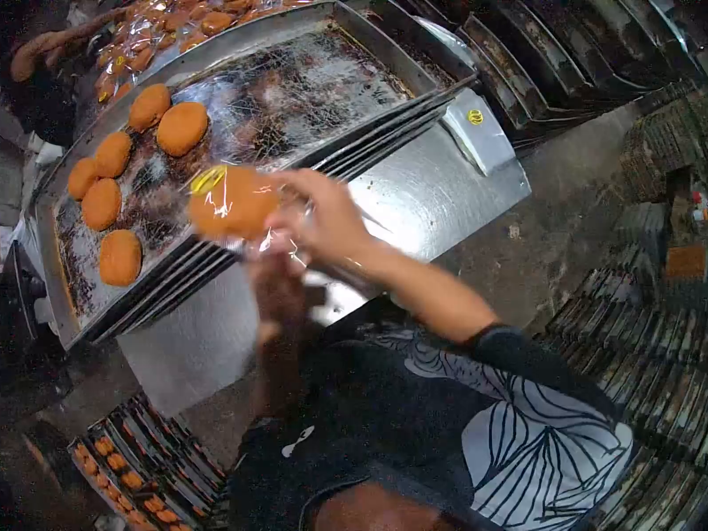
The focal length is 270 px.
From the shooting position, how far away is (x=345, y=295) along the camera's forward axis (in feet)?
1.844

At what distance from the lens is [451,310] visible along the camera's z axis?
1.058 feet

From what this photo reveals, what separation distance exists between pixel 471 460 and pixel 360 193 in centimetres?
53.2

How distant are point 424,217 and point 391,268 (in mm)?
331

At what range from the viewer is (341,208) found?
0.261 m

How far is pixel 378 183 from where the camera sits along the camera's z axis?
58.2cm

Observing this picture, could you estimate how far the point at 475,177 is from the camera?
595 mm

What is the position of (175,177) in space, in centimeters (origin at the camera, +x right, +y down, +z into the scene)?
(-29.8, -14.7, 36.6)

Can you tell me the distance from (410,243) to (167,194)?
19.40 inches

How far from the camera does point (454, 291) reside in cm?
32.7

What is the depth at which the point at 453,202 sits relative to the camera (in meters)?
0.588

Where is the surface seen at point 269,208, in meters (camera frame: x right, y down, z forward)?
(-0.082, -0.055, 0.250)

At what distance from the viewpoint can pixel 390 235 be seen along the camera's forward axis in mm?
589

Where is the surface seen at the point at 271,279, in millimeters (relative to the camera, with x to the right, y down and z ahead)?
(-82, 13, 261)

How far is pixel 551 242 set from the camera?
1426 millimetres
